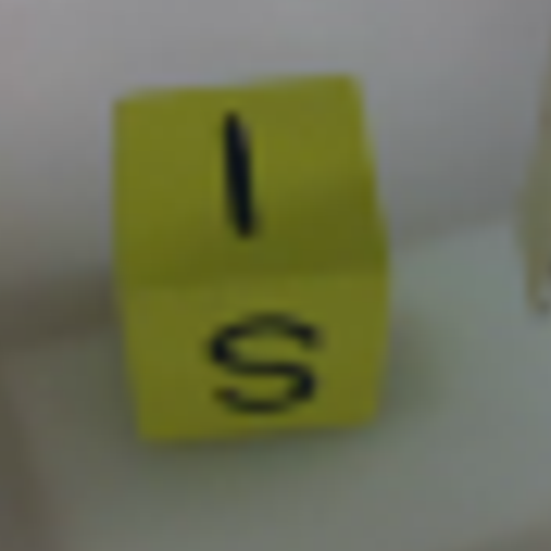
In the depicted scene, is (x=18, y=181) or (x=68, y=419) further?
(x=18, y=181)

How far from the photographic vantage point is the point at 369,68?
23.0 cm

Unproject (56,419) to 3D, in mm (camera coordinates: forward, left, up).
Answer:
(180, 30, -20)

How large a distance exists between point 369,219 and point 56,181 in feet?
0.22

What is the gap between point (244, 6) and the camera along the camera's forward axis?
0.24 m

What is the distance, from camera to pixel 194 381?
6.60 inches

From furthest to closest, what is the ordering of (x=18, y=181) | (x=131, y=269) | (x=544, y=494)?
(x=18, y=181) > (x=544, y=494) > (x=131, y=269)

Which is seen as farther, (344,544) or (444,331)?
(444,331)

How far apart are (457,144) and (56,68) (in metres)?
0.07

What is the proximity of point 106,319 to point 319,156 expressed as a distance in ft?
0.15

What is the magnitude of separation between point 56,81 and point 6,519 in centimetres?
8.3

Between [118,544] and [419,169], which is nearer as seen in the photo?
[118,544]

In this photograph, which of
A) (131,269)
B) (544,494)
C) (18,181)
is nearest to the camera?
(131,269)

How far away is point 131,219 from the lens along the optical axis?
158mm

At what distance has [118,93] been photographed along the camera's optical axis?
22.1cm

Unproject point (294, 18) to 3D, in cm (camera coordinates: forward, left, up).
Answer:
(23.7, -0.3, 4.7)

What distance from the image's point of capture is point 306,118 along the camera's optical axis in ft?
0.56

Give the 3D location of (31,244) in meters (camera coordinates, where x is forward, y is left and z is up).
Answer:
(0.199, 0.037, 0.005)

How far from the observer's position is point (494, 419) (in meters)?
0.18

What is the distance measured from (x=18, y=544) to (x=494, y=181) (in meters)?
0.10

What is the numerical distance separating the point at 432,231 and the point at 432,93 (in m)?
0.03

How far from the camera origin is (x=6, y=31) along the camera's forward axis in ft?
0.75

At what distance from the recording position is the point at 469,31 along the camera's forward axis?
0.24 metres
